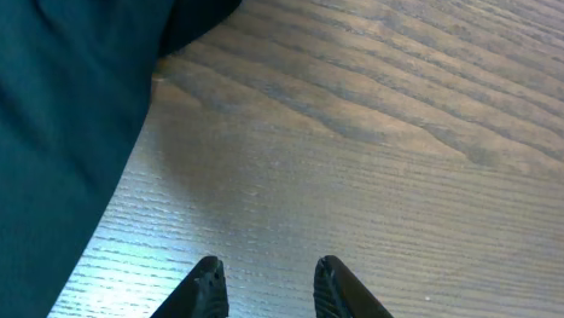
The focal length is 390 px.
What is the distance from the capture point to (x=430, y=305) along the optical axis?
0.775 ft

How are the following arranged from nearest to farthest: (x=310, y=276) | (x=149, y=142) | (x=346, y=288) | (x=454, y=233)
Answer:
(x=346, y=288)
(x=149, y=142)
(x=310, y=276)
(x=454, y=233)

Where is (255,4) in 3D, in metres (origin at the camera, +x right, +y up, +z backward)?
(-0.014, 0.084, -0.208)

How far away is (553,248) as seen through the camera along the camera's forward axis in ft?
0.84

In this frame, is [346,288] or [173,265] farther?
[173,265]

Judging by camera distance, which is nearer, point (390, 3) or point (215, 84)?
point (215, 84)

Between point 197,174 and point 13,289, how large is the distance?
0.320ft

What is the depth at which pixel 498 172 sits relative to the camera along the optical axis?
0.808 feet

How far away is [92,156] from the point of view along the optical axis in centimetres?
18.2

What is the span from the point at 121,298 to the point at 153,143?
0.255ft

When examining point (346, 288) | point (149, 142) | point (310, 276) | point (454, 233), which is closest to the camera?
point (346, 288)

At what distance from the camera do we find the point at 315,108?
8.54 inches

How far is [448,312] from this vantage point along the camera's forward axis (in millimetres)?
239

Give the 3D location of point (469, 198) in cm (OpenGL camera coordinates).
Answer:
(11.3, -2.4, -24.1)

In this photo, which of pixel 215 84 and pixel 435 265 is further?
pixel 435 265

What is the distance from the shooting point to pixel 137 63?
17.9 centimetres

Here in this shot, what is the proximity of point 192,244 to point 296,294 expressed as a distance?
2.46 inches

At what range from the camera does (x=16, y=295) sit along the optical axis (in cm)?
17.8

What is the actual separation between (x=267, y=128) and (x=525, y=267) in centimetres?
18.6

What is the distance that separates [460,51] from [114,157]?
0.21 metres

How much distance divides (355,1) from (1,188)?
0.20 m

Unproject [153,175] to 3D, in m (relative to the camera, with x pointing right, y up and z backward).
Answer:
(-0.065, -0.008, -0.197)

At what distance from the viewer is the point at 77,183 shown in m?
0.18
